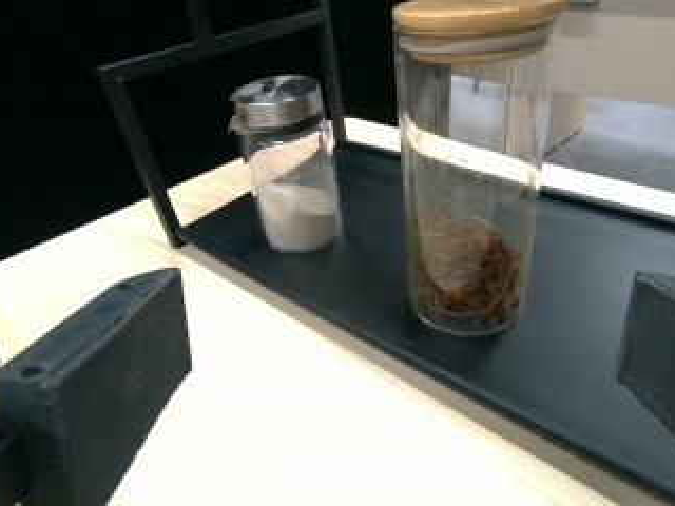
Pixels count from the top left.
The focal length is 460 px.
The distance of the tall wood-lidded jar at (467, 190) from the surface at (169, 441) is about 18 centimetres.
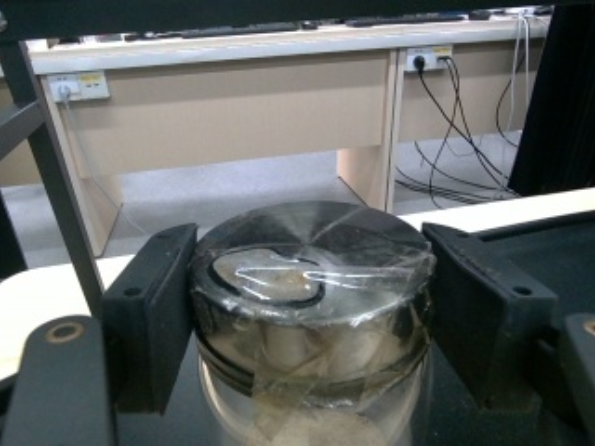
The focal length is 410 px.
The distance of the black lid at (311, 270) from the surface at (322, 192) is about 205 centimetres.
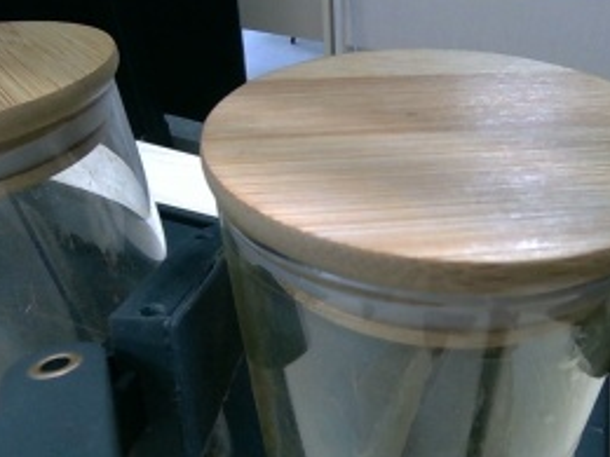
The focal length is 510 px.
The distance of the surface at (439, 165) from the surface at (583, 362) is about 3 centimetres.
